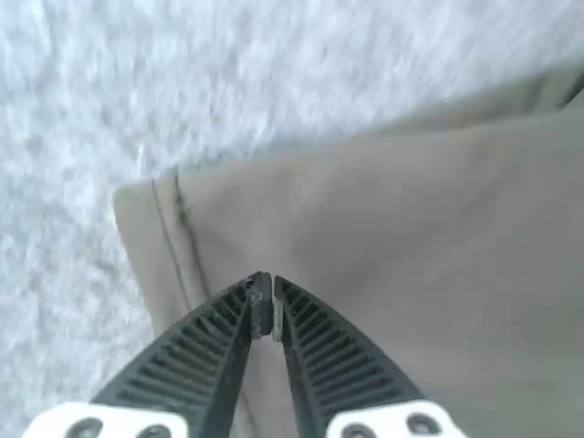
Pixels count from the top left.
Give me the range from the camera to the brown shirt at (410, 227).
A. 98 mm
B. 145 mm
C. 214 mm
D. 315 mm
B. 145 mm
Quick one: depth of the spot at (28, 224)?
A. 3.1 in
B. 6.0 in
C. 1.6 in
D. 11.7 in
B. 6.0 in
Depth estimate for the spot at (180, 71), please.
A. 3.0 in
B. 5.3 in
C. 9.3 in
B. 5.3 in
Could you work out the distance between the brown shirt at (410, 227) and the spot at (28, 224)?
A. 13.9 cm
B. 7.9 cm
A. 13.9 cm
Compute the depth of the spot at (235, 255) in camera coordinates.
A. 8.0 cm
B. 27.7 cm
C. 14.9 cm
C. 14.9 cm
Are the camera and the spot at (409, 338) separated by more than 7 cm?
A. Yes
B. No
A. Yes
